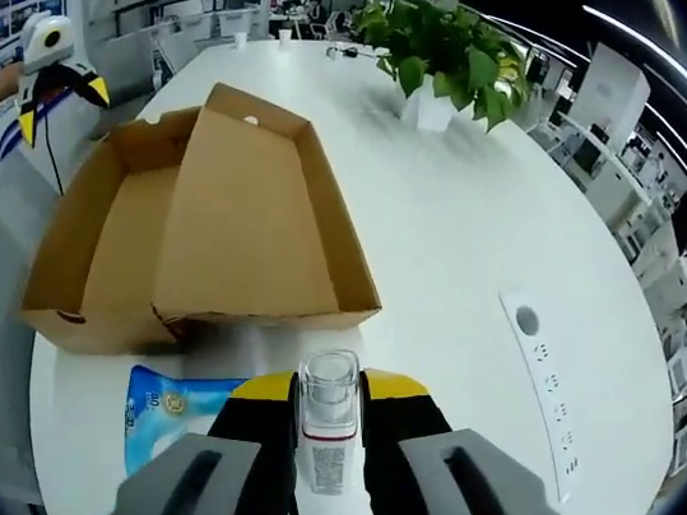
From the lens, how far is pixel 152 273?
0.749ft

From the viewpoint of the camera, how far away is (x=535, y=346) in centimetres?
24.8

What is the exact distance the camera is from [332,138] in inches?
16.91

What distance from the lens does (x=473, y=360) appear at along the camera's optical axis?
23.2cm

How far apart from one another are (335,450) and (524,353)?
0.821ft

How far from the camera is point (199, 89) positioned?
54.6 centimetres

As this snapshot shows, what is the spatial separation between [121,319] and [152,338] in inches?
1.40

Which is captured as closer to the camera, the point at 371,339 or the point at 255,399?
the point at 255,399

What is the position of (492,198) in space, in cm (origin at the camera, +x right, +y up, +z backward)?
(25.7, 10.0, -40.4)

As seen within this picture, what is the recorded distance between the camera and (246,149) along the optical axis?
284 millimetres

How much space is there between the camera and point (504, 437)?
18.3cm

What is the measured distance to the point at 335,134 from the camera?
440mm

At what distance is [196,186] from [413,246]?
238 millimetres

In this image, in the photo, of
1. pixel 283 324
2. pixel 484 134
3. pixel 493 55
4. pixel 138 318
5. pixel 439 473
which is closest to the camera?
pixel 439 473

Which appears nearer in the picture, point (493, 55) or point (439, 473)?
point (439, 473)

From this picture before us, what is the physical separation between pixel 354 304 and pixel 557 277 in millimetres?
340

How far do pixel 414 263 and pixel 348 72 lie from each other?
759 millimetres

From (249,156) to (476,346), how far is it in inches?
12.67

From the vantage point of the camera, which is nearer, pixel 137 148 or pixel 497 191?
pixel 137 148

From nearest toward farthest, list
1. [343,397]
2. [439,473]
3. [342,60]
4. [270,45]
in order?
[439,473] < [343,397] < [342,60] < [270,45]

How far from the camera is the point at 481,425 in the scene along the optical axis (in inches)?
7.56

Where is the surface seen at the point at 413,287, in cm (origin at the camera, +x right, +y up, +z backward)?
(7.3, -3.1, -27.3)

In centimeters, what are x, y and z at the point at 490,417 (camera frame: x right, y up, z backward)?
(14.3, -15.3, -19.7)
